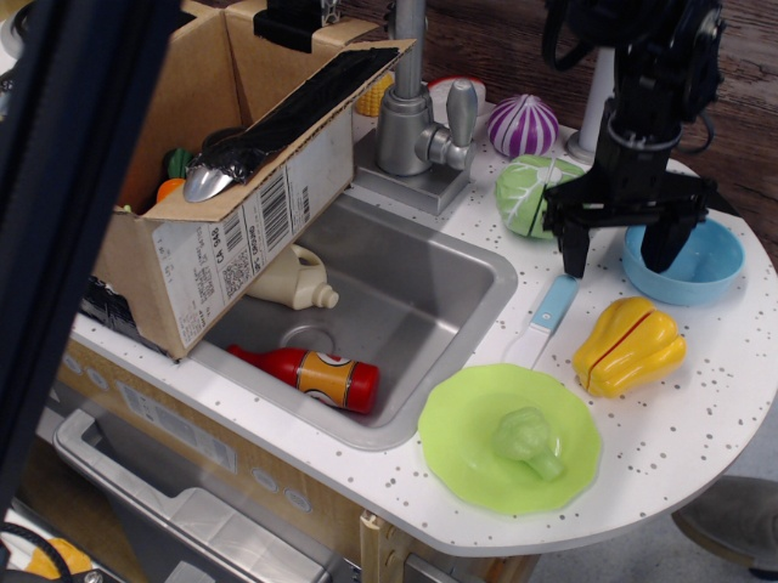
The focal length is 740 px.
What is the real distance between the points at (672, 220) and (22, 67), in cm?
39.5
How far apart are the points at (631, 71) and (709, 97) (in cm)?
4.9
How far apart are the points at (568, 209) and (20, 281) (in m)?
0.358
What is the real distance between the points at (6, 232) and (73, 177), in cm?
1.7
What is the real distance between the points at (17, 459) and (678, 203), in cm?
39.6
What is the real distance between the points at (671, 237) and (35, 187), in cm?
40.0
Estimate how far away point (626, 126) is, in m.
0.412
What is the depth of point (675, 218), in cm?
45.5
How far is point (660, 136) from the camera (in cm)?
40.2
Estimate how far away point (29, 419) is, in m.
0.174
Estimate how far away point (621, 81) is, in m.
0.409
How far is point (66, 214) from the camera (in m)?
0.154
